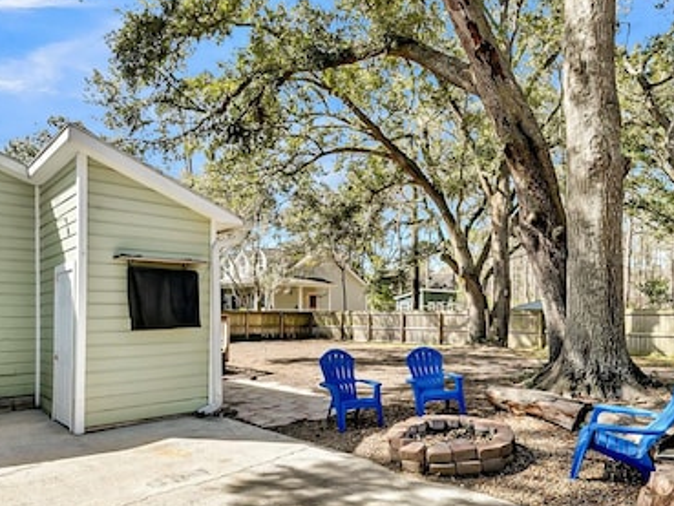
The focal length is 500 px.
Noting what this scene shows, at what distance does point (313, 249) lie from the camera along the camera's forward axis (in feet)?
60.2

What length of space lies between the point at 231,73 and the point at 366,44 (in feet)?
12.0

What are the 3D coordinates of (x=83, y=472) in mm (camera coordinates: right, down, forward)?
(-2149, 1860, 4015)

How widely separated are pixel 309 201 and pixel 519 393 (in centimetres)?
1163

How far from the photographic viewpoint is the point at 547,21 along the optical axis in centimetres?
1291

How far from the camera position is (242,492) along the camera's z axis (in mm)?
3556

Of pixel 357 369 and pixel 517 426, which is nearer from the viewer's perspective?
pixel 517 426

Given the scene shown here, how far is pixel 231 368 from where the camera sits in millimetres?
11184

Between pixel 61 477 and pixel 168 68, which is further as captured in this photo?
pixel 168 68

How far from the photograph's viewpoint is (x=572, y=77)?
6.57m

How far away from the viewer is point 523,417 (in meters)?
5.42

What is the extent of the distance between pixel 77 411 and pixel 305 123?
393 inches

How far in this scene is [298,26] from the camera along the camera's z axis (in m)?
8.95

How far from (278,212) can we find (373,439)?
11.8 meters

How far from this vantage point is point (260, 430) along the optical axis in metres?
5.49

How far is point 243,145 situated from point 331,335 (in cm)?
1361

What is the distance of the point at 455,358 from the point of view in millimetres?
12448

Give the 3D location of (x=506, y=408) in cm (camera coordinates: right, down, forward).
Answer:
(200, 184, 565)

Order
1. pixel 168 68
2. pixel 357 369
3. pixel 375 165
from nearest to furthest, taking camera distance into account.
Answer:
pixel 168 68 < pixel 357 369 < pixel 375 165

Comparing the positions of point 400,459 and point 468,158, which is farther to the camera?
point 468,158

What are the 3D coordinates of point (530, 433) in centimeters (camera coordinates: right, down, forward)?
(197, 185, 487)

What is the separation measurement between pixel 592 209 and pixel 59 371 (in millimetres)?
6742

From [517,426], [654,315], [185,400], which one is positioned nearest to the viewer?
[517,426]
